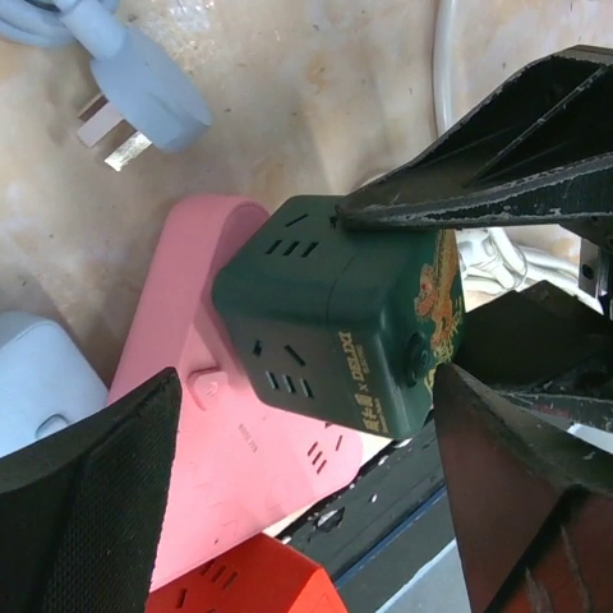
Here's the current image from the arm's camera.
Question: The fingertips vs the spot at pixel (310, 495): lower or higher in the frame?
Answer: The fingertips are higher in the frame.

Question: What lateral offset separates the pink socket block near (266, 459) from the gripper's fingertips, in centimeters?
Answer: Around 1.7 cm left.

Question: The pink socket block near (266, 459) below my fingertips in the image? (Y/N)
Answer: Y.

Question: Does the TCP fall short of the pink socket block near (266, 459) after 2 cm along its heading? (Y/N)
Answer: N.

